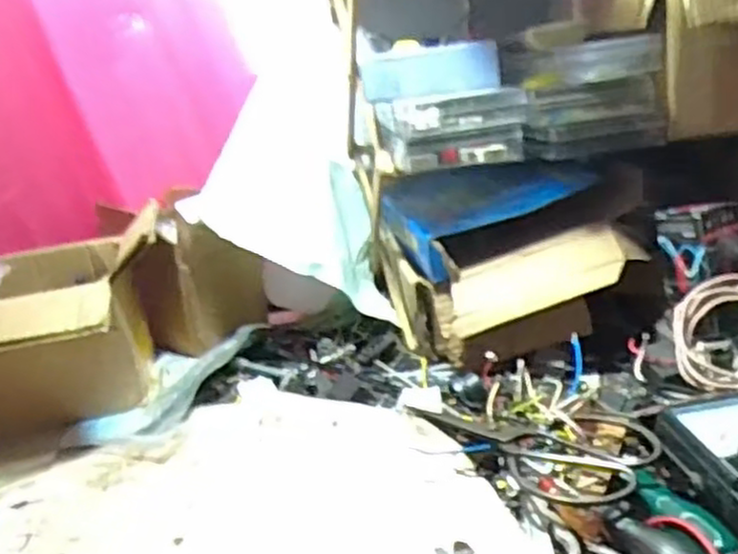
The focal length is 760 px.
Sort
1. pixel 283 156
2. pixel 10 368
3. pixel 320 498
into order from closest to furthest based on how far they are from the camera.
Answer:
pixel 320 498, pixel 10 368, pixel 283 156

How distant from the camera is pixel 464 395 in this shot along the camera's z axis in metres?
0.627

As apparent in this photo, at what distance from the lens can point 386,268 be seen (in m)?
0.863

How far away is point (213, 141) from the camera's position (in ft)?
3.027

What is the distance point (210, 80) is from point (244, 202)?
0.674 feet

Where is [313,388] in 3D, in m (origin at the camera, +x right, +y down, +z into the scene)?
(-0.055, 0.110, 0.749)

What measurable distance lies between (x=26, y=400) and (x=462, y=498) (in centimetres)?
49.2

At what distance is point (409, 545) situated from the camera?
504mm

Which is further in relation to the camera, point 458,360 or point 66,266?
point 66,266

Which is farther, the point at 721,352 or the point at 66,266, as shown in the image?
the point at 66,266

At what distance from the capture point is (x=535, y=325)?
2.270 feet

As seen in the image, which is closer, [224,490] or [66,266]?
[224,490]

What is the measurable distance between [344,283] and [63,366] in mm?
305

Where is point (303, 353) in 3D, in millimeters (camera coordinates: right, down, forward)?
(-70, 82, 809)

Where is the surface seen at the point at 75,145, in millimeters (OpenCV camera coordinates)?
(-344, -154, 896)

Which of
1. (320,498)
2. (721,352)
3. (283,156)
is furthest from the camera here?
(283,156)

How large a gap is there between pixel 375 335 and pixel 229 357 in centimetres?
15.4

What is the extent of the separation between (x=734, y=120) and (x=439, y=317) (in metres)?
0.322

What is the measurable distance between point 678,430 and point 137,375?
52.3cm

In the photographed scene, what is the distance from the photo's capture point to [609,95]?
2.130ft

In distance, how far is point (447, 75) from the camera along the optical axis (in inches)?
28.08

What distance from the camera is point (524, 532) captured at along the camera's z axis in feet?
1.658

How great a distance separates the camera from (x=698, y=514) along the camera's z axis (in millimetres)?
469
